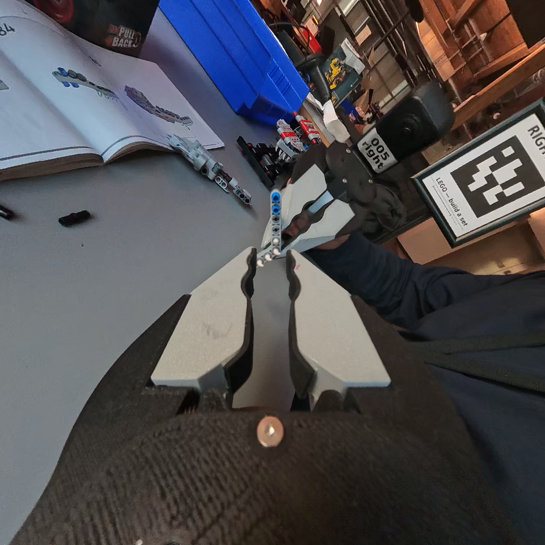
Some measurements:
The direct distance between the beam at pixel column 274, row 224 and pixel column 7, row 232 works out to 6 in.
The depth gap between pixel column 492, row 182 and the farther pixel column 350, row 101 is 71 in.
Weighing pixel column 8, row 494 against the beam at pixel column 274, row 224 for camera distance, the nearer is pixel column 8, row 494.
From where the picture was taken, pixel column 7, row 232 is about 5 in away.
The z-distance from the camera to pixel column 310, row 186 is 8 in.
